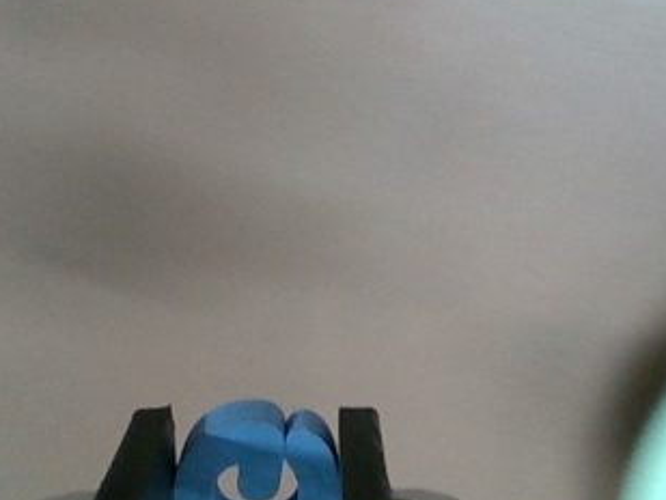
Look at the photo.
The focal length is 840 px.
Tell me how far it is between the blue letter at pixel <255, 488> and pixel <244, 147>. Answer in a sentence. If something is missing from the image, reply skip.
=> The straight-line distance between the blue letter at pixel <255, 488> and pixel <244, 147> is 13.5 centimetres.
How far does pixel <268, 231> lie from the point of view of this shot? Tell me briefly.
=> The picture puts pixel <268, 231> at a depth of 27.3 centimetres.
